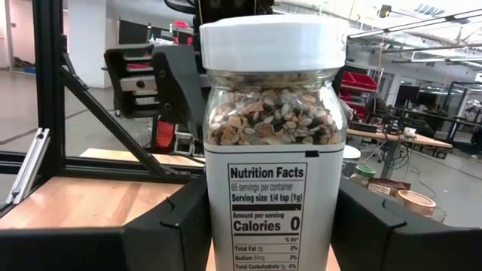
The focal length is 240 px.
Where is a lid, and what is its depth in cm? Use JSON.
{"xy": [288, 42], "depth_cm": 5.8}
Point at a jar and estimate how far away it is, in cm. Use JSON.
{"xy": [275, 126], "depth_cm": 6.4}
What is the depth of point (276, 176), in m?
0.069
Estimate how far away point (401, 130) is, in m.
2.572
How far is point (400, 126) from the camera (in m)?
2.623
